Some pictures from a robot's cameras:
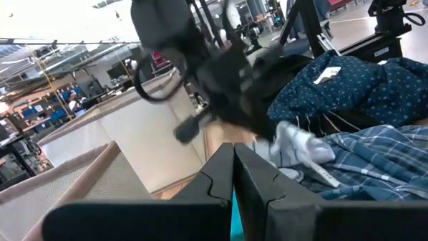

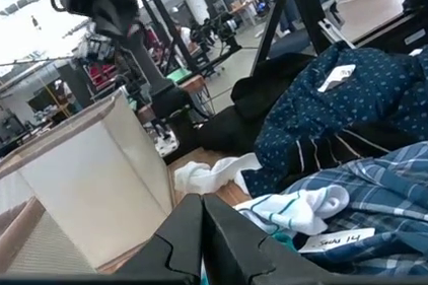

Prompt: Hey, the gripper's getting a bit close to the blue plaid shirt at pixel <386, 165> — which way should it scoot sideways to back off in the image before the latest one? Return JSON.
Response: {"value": "left"}

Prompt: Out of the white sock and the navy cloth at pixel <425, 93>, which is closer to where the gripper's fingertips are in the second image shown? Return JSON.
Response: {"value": "white sock"}

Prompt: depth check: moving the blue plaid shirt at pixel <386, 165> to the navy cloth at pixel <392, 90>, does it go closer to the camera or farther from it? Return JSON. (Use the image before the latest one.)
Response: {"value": "farther"}

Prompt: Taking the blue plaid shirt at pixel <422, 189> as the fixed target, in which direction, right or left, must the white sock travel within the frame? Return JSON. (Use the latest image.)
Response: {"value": "right"}

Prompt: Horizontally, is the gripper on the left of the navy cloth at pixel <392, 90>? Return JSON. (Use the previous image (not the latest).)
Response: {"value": true}

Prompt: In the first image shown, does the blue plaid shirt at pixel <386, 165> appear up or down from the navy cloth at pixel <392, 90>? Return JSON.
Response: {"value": "down"}

